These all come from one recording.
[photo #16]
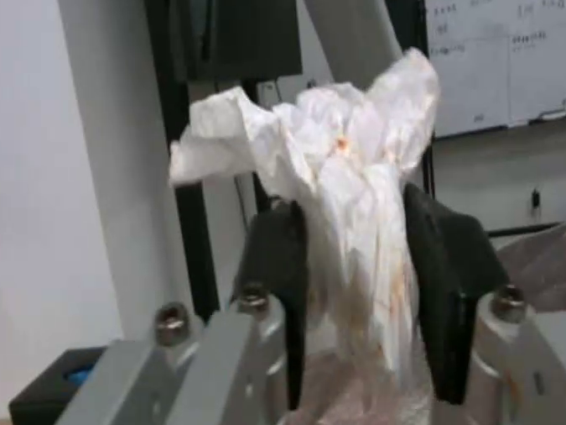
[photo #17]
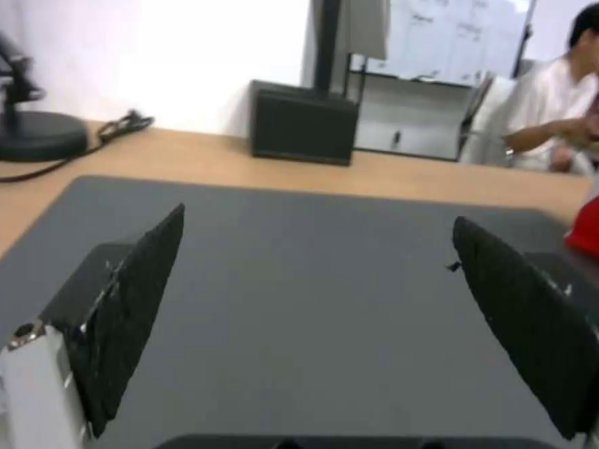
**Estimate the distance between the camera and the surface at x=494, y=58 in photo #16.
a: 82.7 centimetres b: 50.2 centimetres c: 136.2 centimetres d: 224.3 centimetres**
d

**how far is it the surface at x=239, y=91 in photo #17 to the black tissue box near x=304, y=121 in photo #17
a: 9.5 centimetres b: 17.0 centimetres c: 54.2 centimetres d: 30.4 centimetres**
b

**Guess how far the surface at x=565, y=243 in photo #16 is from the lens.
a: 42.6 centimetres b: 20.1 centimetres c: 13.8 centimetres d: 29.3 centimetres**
b

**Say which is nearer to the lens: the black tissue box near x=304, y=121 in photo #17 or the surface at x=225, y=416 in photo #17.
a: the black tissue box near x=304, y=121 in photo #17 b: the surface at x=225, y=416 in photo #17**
b

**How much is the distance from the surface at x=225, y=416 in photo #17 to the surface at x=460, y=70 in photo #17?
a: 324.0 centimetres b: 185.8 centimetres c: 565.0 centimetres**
a

